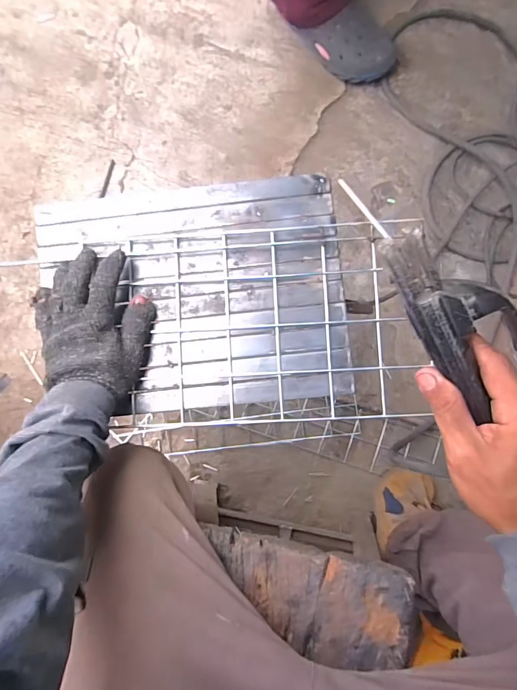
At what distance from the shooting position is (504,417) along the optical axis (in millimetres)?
279

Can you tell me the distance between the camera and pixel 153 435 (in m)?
0.858

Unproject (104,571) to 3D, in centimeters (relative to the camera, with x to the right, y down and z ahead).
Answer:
(-14.2, 20.9, 37.9)

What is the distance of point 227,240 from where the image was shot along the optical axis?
0.474 metres

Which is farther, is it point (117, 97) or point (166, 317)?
point (117, 97)

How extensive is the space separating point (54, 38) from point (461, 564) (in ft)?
4.163

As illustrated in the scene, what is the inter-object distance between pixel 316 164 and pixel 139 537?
31.15 inches

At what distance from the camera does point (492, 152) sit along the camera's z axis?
855 millimetres

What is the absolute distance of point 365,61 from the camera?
84.9 cm

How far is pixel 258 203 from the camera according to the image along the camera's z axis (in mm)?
477

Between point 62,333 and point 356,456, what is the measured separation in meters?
0.620

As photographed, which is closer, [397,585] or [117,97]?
[397,585]

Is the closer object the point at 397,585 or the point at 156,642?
the point at 156,642

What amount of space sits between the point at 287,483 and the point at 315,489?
2.30 inches

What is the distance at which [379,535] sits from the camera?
2.331ft

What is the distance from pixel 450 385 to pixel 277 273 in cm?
23.3

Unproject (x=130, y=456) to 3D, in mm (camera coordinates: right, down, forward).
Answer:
(-143, 124, 457)

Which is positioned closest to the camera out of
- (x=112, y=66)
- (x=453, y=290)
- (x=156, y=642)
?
(x=453, y=290)

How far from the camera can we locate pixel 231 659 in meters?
0.354

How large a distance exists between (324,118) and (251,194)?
0.545m

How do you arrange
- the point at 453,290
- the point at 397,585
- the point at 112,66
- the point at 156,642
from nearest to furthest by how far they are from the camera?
the point at 453,290, the point at 156,642, the point at 397,585, the point at 112,66

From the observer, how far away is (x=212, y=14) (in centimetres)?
92.3

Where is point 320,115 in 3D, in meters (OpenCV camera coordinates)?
(0.135, -0.496, 0.891)
